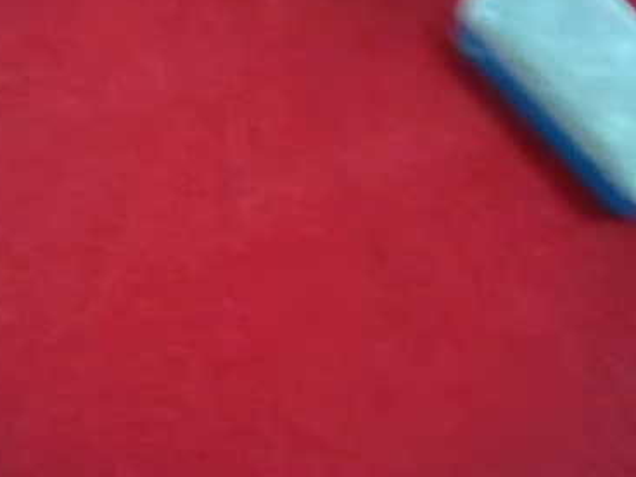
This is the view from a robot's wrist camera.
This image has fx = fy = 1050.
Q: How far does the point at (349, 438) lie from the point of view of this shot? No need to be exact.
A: 0.37m.
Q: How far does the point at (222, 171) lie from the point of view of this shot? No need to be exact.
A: 0.41m.
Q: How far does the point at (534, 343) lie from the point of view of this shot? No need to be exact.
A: 0.40m.
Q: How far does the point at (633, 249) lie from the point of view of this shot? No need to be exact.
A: 0.42m.
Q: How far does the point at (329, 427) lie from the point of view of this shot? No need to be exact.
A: 0.37m.
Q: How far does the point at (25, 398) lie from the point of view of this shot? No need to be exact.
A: 0.37m.
